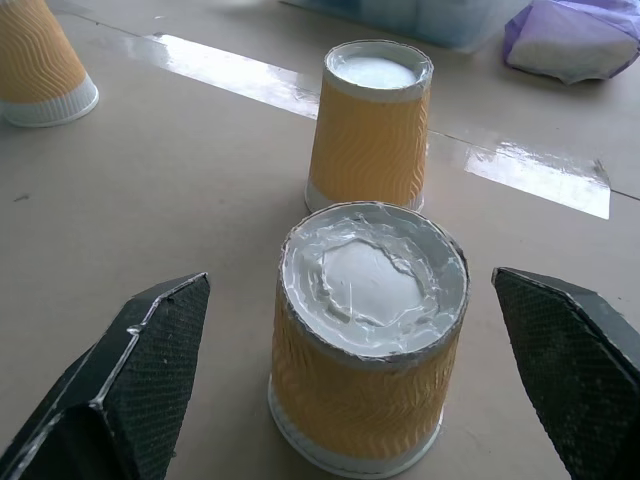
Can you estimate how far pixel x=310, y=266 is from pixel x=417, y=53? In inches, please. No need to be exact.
6 inches
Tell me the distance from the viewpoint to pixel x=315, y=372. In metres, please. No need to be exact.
0.11 metres
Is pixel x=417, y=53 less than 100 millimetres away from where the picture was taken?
no
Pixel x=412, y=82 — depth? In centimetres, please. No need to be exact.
19 centimetres
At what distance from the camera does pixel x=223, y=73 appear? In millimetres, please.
358 millimetres
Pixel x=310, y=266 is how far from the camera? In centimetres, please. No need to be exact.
12 centimetres
